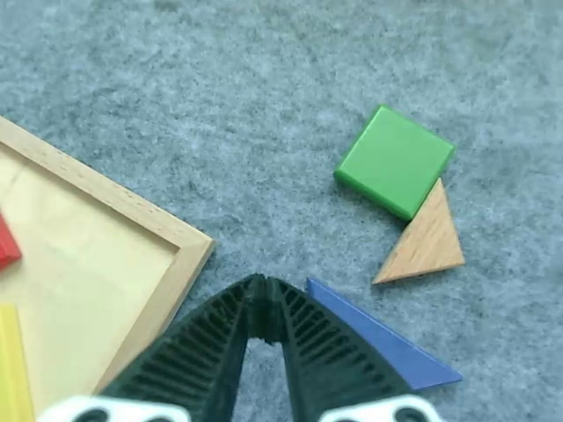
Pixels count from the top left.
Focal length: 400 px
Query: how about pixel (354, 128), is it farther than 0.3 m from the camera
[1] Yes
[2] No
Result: 2
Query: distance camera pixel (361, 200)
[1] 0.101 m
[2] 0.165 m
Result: 2
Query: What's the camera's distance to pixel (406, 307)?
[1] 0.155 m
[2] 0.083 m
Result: 1
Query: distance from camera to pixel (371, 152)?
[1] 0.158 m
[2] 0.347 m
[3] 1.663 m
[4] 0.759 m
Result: 1
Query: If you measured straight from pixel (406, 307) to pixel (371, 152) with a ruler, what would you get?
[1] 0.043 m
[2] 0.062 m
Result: 2
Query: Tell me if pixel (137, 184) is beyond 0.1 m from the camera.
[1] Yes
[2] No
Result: 1
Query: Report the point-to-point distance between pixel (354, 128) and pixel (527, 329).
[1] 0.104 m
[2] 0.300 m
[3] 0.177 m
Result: 1
